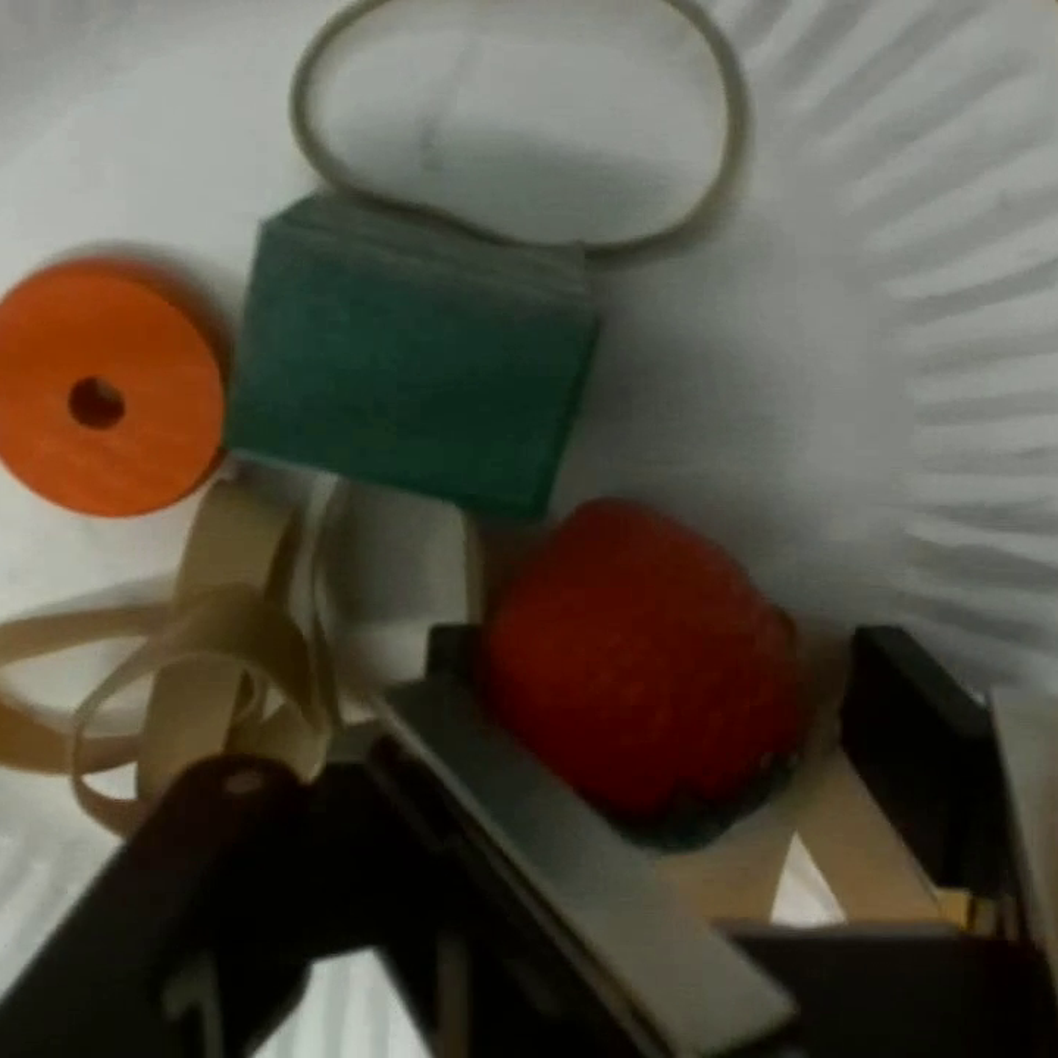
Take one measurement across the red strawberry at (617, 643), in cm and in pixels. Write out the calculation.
Actual size ≈ 4.3 cm
Edge pixels: (525, 559), (770, 783)
Size in pixels = √((770 - 525)² + (783 - 559)²) = 332 px
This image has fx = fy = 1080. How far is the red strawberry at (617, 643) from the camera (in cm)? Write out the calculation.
Distance from the camera = focal length × actual size / size in pixels = 1080 × 4.3 / 332 = 14.0 cm
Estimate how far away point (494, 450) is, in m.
0.13
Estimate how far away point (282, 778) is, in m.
0.11
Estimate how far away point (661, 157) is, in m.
0.15
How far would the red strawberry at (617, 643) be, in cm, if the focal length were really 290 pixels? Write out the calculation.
Distance from the camera = focal length × actual size / size in pixels = 290 × 4.3 / 332 = 3.8 cm
